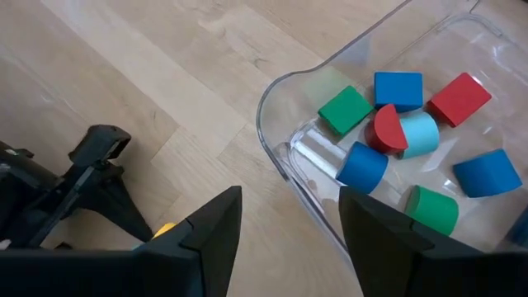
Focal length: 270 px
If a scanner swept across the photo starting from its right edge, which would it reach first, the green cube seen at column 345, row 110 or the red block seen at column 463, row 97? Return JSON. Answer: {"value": "the red block"}
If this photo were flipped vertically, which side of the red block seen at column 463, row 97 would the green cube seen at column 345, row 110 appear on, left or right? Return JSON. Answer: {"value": "left"}
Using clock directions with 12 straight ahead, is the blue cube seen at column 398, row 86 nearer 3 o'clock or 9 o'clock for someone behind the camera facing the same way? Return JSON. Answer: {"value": "3 o'clock"}
